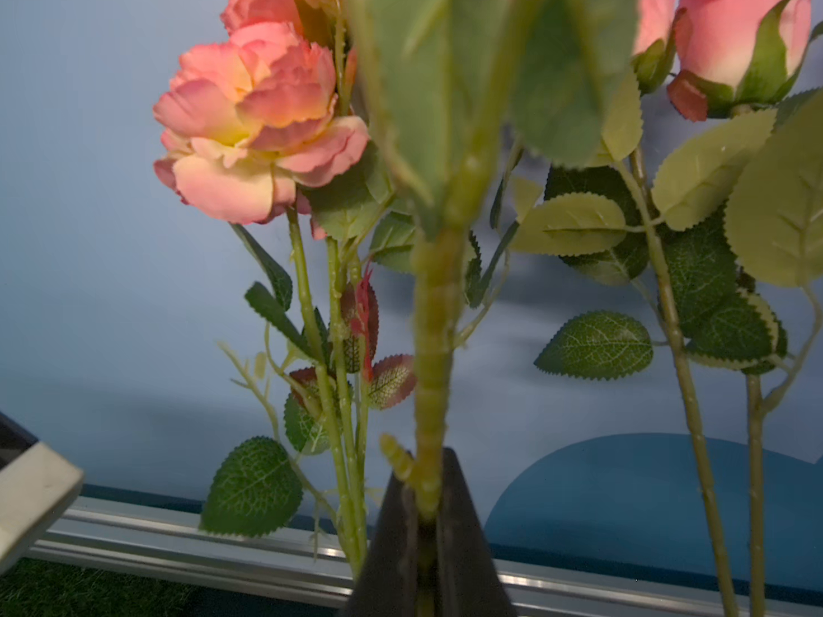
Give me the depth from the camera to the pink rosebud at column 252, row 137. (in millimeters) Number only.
116
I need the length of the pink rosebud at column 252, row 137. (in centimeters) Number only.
7.0
